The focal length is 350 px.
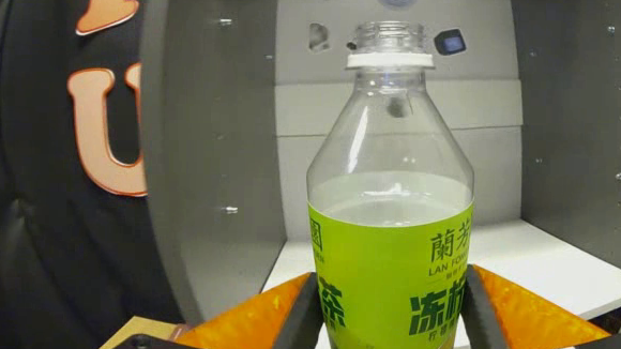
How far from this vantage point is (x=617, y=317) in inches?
7.81

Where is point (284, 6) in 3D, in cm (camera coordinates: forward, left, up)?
(43.4, 4.8, 26.5)

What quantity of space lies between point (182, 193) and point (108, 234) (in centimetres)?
70.4

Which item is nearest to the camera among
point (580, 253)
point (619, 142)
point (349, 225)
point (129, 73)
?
point (349, 225)

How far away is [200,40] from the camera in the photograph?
219 mm

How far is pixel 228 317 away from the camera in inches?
4.58

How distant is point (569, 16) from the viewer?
260mm

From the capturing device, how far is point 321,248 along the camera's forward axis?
121 millimetres

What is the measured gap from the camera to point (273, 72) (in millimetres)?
437

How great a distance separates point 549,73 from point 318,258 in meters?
0.392

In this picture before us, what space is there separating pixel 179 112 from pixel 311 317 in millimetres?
151

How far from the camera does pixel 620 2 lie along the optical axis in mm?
174

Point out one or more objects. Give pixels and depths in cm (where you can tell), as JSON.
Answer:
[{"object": "green-labelled clear plastic bottle", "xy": [391, 232]}, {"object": "open grey cabinet", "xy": [221, 82], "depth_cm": 26.6}]

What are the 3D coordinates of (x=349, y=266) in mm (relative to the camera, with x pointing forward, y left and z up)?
(111, -12, -35)

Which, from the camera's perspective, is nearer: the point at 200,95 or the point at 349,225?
the point at 349,225

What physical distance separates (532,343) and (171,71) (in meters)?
0.225

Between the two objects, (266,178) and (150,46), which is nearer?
(150,46)

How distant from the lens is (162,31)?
0.560ft
